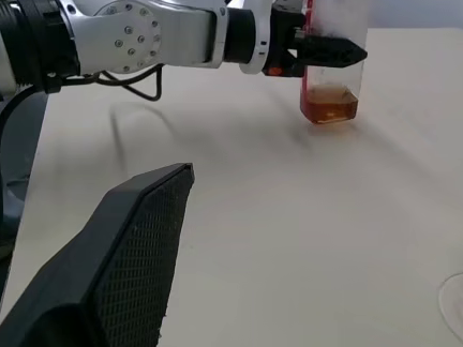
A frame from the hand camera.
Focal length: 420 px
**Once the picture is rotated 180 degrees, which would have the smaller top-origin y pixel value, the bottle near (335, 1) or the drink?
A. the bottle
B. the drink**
B

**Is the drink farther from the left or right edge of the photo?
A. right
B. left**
B

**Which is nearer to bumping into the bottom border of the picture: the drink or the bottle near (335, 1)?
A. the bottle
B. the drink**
B

